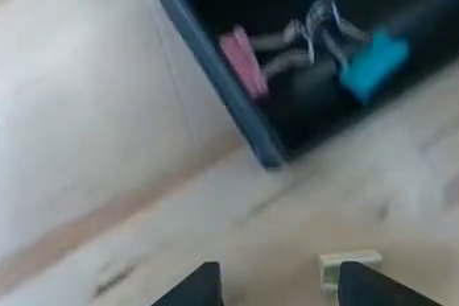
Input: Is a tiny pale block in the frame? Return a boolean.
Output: True
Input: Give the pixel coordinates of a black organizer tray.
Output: column 405, row 77
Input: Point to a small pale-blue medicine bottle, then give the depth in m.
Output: I can't spot any small pale-blue medicine bottle.
